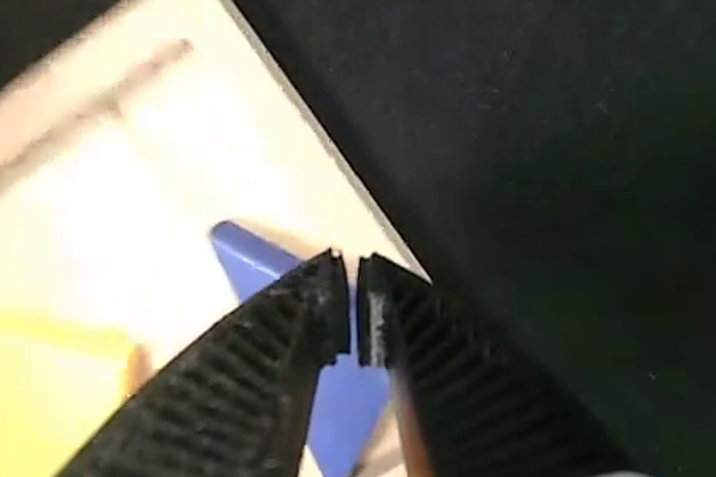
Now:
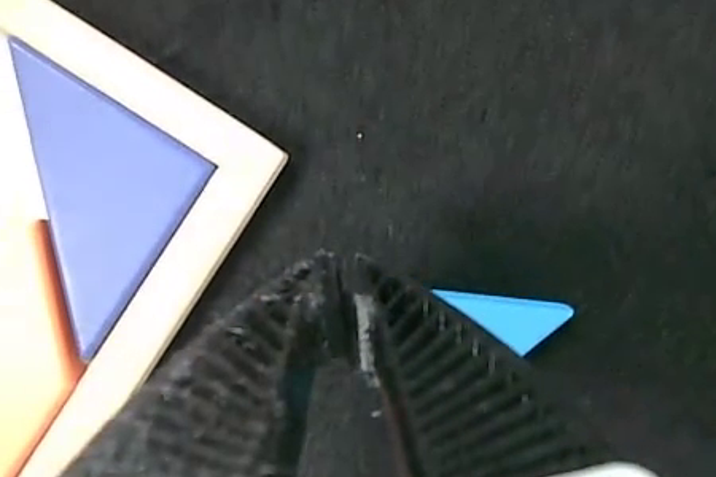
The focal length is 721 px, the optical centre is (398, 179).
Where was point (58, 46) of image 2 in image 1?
hidden
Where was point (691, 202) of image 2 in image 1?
out of view
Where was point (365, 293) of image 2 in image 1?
on the gripper
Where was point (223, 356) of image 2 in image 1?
on the gripper
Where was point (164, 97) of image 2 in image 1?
hidden
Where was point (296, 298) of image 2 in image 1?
on the gripper
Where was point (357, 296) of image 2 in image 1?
on the gripper
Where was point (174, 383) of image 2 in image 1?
on the gripper
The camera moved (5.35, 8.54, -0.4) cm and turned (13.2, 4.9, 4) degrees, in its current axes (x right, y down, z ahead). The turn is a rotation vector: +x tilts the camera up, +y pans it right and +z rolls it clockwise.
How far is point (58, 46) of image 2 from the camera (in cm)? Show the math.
In image 1: hidden, so can't triangulate
Depth by eye ≈ 15.1 cm
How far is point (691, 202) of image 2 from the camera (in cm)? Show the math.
In image 1: out of view, so can't triangulate
Depth by eye ≈ 16.1 cm
